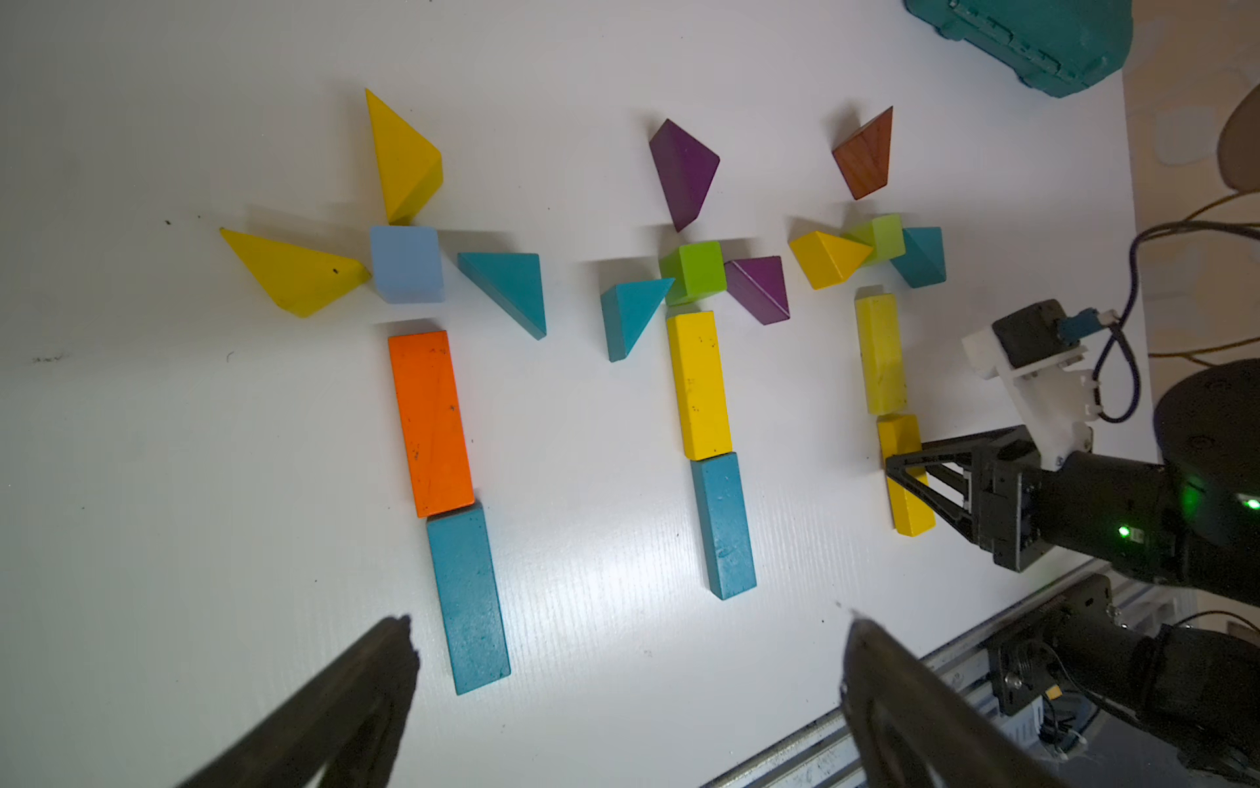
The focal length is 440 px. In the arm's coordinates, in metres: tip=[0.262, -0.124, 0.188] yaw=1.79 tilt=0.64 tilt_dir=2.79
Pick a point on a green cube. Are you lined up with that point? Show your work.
Green cube: pixel (886, 236)
Going straight down, the gripper lands at: (517, 501)
Error right in the image ≈ 0.263 m
Error up in the image ≈ 0.172 m
Image right, in the arm's axes = (cos(yaw), sin(yaw)) = (cos(1.79), sin(1.79)) = (-0.217, 0.976)
Image up, in the arm's axes = (-sin(yaw), cos(yaw)) = (-0.976, -0.217)
Move = error right × image right + error up × image up = 0.263 × (-0.217, 0.976) + 0.172 × (-0.976, -0.217) = (-0.225, 0.219) m
Target = tip + move = (0.262, -0.124) + (-0.225, 0.219) = (0.037, 0.095) m
Length of the move = √((-0.225)² + 0.219²) = 0.314 m
Lined up (within 0.02 m)? 0.314 ≥ 0.02, so no
